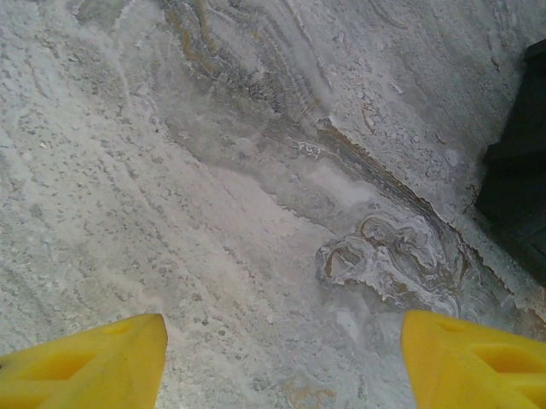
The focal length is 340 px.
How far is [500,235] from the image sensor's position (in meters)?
0.17

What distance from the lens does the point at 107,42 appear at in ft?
0.41

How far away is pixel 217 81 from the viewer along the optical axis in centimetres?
14.1

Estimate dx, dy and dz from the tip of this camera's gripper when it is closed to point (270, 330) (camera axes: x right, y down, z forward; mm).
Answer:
(-4, 18, 48)

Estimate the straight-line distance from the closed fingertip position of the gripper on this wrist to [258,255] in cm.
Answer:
5.2

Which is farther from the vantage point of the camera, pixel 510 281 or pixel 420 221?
pixel 510 281

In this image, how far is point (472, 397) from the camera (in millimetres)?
60

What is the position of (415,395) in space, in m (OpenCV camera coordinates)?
(0.036, 0.049, 0.085)

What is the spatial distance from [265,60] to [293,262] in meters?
0.09

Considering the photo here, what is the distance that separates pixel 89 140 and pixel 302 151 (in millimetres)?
87

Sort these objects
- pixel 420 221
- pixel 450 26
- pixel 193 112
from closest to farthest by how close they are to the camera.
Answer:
pixel 193 112 → pixel 420 221 → pixel 450 26

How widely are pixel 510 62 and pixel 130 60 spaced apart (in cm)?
24.4

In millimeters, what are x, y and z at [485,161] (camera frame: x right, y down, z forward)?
(125, -26, 199)

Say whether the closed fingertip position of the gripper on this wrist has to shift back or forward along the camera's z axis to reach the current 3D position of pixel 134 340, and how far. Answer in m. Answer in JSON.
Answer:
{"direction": "back", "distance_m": 0.017}

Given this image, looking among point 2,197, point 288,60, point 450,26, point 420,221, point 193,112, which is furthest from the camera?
point 450,26

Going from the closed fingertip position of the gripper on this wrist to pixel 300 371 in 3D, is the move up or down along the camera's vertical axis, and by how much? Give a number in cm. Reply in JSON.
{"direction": "down", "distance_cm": 3.7}

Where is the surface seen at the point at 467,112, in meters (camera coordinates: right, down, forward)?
(0.118, -0.058, 0.205)

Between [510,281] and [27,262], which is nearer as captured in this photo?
[27,262]

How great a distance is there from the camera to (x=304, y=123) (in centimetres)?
15.7

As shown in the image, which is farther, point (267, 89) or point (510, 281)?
point (510, 281)

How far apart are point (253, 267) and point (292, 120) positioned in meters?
0.07

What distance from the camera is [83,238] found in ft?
0.38

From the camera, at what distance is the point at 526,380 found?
57 mm

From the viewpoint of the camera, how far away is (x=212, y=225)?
13.5 cm

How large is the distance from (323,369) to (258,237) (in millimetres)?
67

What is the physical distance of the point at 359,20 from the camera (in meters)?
0.18

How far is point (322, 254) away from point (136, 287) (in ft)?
0.26
